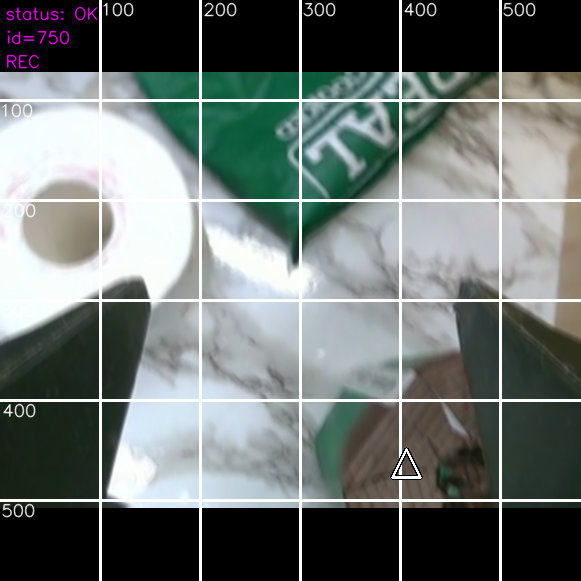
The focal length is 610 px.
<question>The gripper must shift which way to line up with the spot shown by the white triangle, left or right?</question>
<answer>Right.</answer>
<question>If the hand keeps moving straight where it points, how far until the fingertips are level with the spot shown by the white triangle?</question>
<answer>About 0.3 in.</answer>
